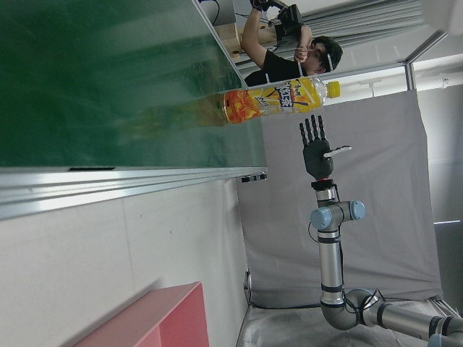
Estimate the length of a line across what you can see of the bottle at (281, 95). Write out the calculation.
Real size ≈ 5.5 cm
Edge pixels: (279, 84), (284, 112)
Apparent size = √((284 - 279)² + (112 - 84)²) = 28 px
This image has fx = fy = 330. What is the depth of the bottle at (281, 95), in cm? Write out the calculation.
Depth = focal length × real size / apparent size = 330 × 5.5 / 28 = 64.8 cm
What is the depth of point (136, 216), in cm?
65.6
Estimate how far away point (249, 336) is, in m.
1.365
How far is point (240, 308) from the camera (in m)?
1.459
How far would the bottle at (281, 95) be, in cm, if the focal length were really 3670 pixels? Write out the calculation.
Depth = focal length × real size / apparent size = 3670 × 5.5 / 28 = 720.9 cm
